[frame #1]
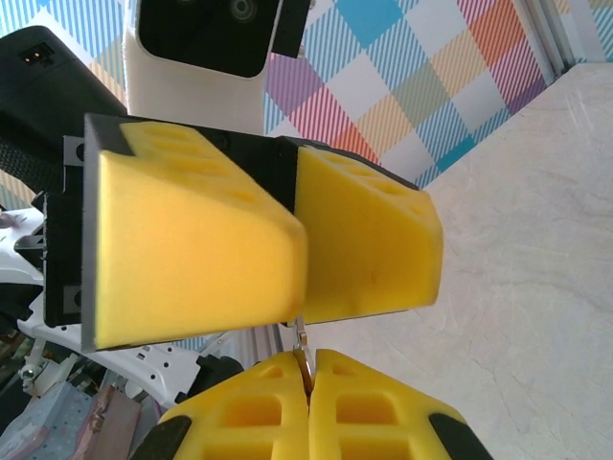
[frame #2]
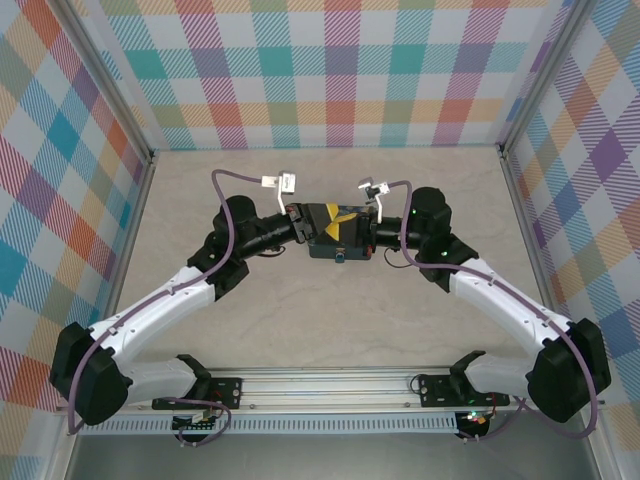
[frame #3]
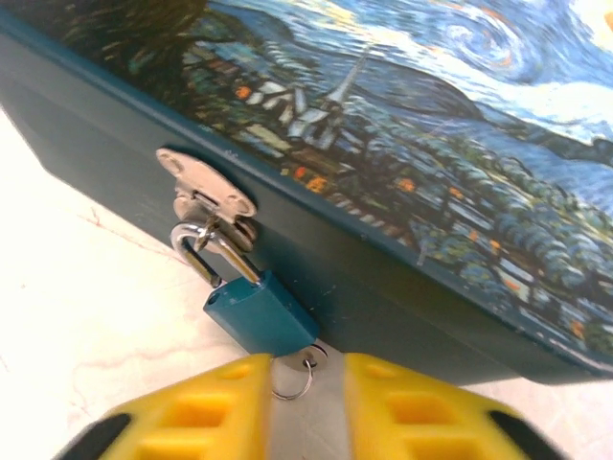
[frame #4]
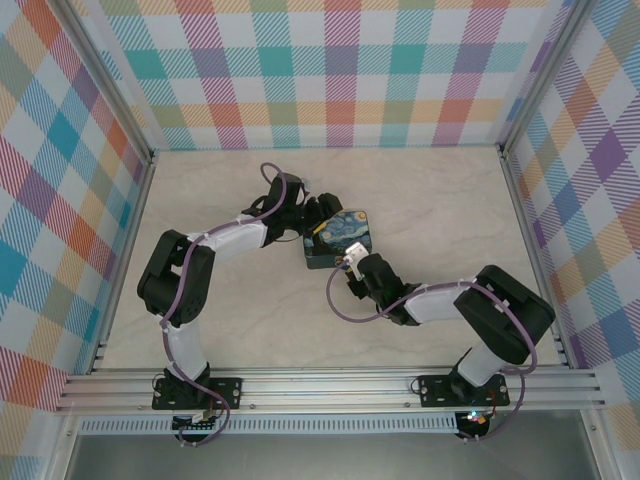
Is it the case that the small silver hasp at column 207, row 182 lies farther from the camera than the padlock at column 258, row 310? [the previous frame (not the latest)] nope
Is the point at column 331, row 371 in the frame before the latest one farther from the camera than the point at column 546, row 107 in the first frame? nope
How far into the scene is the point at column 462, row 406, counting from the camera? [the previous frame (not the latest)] 65 millimeters
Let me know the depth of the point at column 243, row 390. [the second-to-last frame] 72 millimeters
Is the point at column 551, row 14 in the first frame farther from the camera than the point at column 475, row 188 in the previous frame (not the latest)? yep
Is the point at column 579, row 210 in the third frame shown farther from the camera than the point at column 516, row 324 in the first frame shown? nope
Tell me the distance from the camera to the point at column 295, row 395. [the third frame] 120 millimeters
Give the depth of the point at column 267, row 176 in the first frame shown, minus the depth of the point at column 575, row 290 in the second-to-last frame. 70 millimeters
